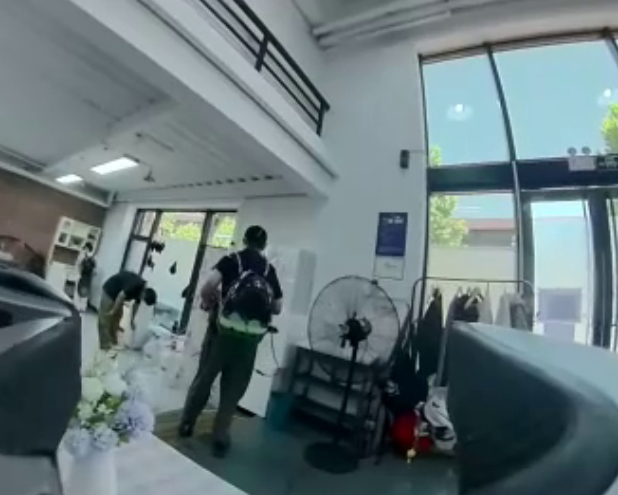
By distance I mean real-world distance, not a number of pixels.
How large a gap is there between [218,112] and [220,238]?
9.953ft

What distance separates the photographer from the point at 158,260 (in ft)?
17.185

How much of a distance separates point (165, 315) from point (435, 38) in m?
6.082

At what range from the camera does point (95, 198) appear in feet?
18.533

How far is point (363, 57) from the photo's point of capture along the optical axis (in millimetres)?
3577

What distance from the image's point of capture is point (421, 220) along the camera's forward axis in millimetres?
2897

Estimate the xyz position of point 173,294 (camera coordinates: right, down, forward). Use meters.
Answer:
(-2.400, 0.925, 4.853)

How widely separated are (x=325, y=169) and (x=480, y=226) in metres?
1.770

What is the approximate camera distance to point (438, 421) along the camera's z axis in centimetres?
222.7

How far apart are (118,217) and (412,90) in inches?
249.34

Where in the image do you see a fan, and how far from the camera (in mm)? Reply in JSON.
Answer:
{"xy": [357, 327], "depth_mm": 2194}

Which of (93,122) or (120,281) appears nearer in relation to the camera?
(93,122)

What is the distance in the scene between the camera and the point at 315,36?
11.781ft

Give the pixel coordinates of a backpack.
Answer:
(247,294)

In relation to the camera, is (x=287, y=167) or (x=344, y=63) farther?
(x=344, y=63)

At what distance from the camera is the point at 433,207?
3.101 m

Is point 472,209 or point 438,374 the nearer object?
point 438,374

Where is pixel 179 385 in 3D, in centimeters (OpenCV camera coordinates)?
(-153.4, 178.4, 327.2)

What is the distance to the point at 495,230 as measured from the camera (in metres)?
2.767
